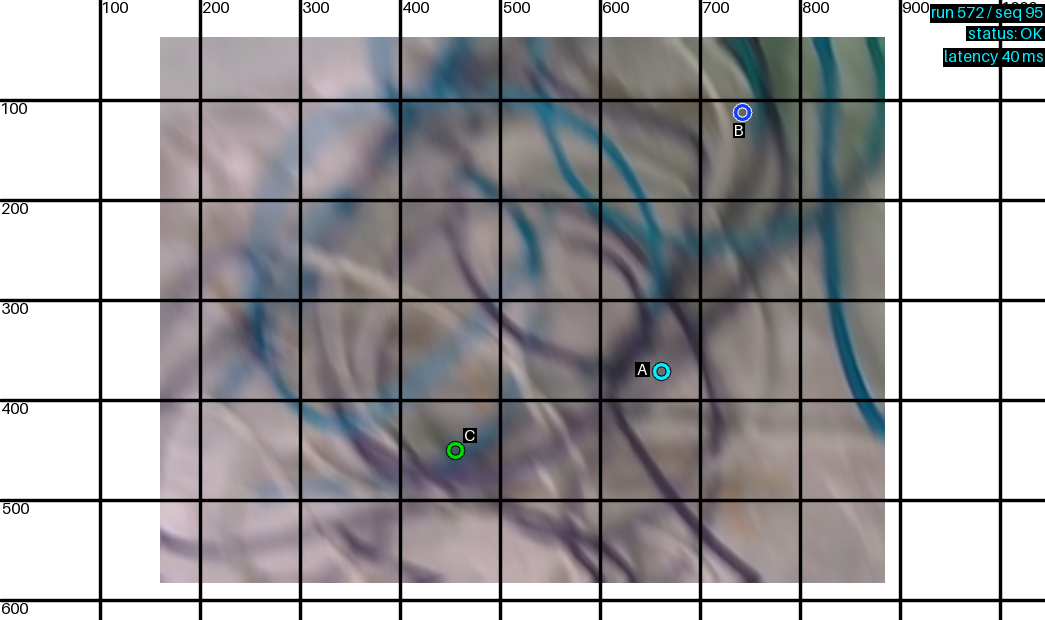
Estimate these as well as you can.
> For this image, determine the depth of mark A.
Approximately 19 cm.
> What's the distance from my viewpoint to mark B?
Approximately 19 cm.
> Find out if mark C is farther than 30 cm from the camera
No.
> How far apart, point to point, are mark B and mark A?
Approximately 6 cm.
